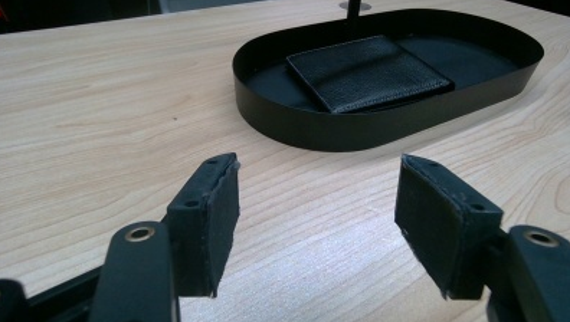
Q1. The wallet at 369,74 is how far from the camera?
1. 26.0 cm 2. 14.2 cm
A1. 1

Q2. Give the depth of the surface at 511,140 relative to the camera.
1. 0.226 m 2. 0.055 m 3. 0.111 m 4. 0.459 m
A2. 1

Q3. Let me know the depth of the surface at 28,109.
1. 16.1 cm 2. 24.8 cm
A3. 2

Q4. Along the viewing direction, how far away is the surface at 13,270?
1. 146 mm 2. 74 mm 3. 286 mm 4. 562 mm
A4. 1

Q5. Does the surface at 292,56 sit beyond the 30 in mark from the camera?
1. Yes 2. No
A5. 2

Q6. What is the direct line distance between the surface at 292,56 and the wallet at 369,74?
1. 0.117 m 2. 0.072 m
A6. 2

